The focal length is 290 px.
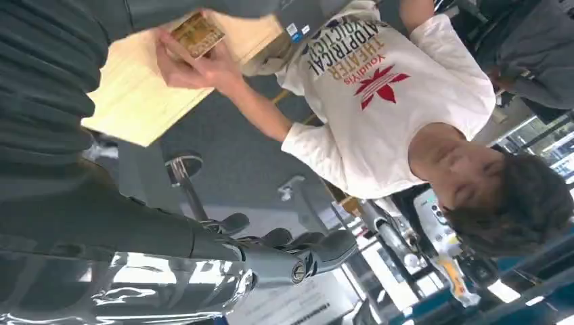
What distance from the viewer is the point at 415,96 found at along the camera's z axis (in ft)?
2.269

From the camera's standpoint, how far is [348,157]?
74.0 cm

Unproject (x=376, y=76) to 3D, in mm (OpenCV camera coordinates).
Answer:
(225, -225, 742)

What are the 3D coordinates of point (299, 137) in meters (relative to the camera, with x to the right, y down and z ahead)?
(0.031, -0.069, 0.752)

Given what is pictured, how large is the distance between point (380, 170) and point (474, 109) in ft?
0.849

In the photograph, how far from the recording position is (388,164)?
0.692 m

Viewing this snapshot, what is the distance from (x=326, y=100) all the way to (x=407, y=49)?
240mm

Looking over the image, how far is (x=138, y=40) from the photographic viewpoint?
0.433 metres

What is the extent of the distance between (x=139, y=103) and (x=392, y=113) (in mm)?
547

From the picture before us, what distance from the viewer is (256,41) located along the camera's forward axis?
54.4 centimetres

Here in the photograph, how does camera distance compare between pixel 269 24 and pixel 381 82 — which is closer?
pixel 269 24

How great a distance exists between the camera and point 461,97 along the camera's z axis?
0.683 metres

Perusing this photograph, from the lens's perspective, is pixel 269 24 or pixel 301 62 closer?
pixel 269 24

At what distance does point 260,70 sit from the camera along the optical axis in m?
0.844

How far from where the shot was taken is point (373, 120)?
71.8 centimetres

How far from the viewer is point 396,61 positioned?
2.409 ft

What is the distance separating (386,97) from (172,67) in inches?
19.50

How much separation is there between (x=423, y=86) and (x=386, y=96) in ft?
0.288

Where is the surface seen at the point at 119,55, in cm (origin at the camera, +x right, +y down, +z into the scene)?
(-25.1, -16.4, 43.3)

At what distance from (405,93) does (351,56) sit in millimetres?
182
